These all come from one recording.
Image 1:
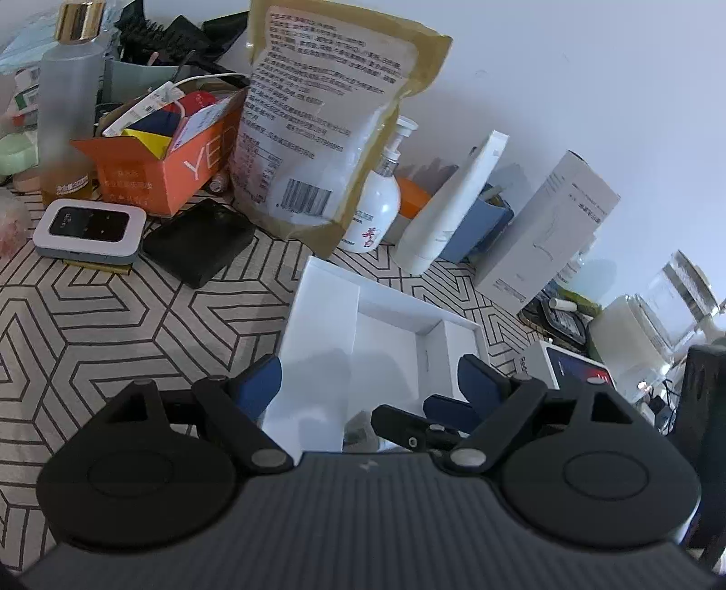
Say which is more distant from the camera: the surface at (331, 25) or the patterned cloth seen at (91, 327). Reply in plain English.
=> The surface at (331, 25) is the more distant one.
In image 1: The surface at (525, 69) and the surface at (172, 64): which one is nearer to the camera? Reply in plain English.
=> The surface at (172, 64) is closer.
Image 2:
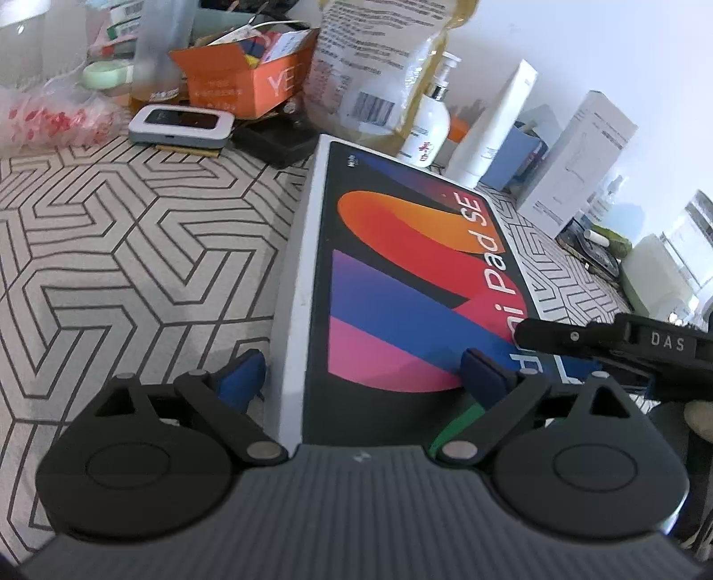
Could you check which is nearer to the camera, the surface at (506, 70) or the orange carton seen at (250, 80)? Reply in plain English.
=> The orange carton seen at (250, 80) is closer to the camera.
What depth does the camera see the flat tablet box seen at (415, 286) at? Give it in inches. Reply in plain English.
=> Roughly 7.1 in from the viewpoint.
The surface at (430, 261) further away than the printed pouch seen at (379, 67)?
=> Nope.
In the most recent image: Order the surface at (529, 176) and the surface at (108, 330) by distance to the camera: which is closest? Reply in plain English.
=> The surface at (108, 330) is nearer.
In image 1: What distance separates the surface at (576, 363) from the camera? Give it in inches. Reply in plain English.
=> It's roughly 13.4 in from the lens.
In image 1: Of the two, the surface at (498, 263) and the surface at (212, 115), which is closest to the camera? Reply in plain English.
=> The surface at (212, 115), I think.
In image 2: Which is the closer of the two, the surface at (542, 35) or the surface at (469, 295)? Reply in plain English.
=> The nearer one is the surface at (469, 295).
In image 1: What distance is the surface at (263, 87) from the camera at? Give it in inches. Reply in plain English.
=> 9.8 in from the camera.
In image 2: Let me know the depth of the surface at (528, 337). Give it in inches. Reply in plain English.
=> About 6.9 in.
